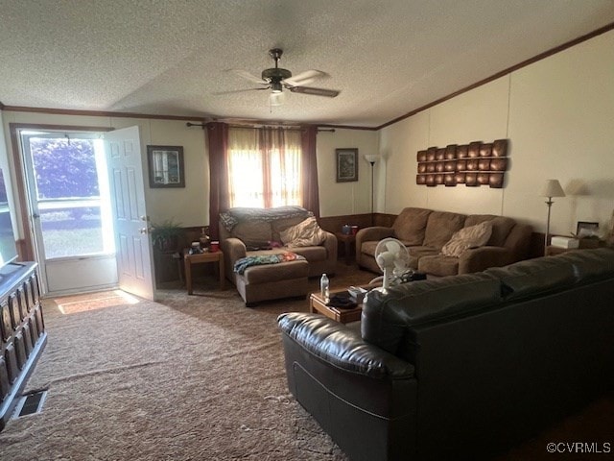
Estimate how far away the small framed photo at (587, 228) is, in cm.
345.1
